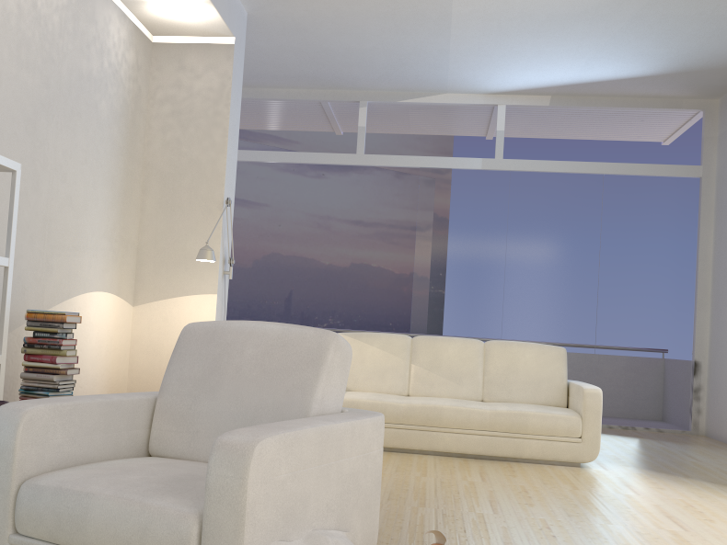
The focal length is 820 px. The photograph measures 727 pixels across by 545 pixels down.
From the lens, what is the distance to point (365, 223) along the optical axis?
15332 millimetres

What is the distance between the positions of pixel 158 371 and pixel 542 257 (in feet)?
14.6

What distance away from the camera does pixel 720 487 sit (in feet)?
17.4

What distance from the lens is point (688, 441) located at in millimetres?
7993

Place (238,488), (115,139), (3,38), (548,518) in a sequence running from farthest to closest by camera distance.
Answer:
1. (115,139)
2. (3,38)
3. (548,518)
4. (238,488)

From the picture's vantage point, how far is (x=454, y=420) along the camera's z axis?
5827 mm

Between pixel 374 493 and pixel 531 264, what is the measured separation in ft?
22.0

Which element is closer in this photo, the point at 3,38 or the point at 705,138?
the point at 3,38

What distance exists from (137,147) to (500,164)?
13.7ft

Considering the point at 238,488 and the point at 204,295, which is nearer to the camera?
the point at 238,488

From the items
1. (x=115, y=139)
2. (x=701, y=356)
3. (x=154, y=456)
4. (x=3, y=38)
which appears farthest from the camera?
(x=701, y=356)

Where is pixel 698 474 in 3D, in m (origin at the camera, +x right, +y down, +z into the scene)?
(2.36, 1.43, 5.82)

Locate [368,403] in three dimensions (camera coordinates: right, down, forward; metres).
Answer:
(0.04, 0.95, 5.90)

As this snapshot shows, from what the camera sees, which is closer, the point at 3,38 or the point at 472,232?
the point at 3,38

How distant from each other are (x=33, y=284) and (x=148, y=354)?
70.1 inches

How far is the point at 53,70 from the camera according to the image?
514cm

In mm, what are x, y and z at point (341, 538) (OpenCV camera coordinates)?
(-62, 759, 2310)

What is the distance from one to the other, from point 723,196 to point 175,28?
5.72m

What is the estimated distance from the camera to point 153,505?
206 centimetres

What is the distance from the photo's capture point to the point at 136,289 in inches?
264

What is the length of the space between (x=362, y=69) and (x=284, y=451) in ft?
22.8

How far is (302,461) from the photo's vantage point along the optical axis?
85.2 inches

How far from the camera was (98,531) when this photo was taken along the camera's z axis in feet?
6.86
